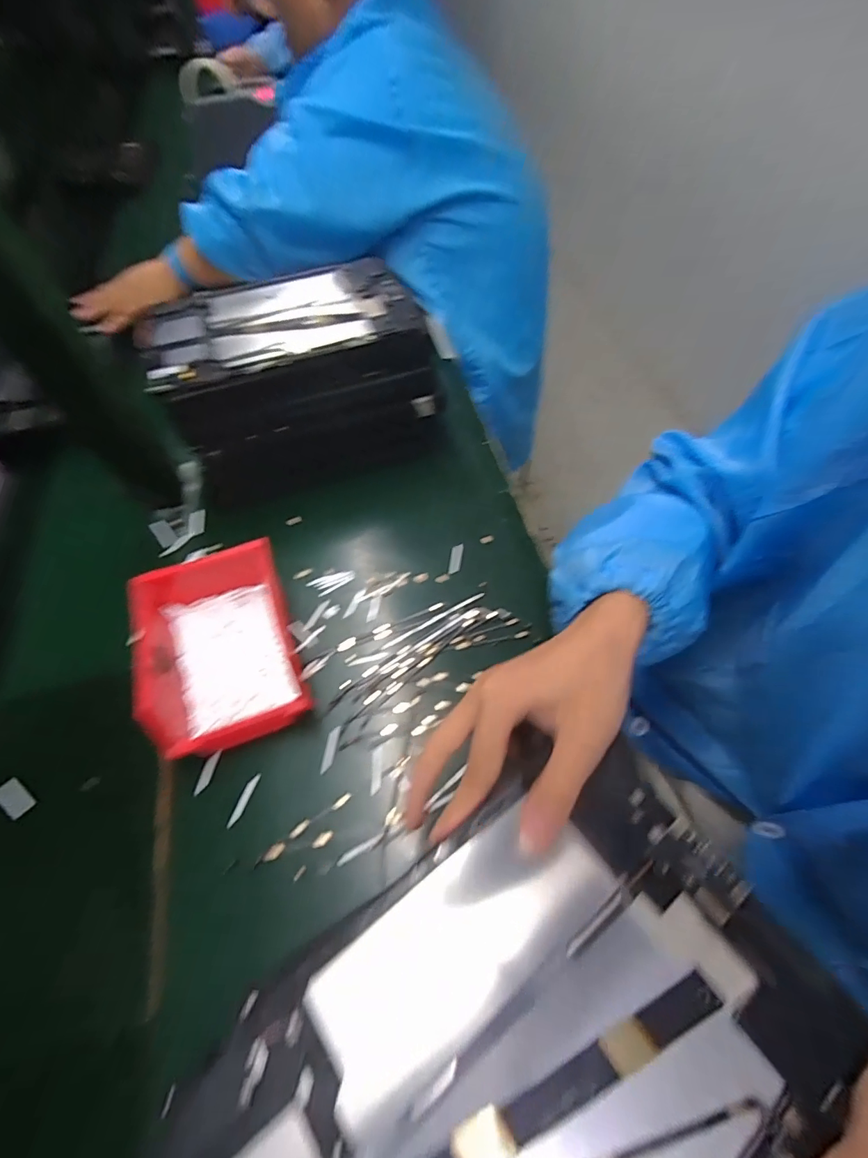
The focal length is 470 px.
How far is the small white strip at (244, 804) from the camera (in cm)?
35.5
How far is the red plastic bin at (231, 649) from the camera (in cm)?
37.6
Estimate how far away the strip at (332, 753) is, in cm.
37.3
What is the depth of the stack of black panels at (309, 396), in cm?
47.8
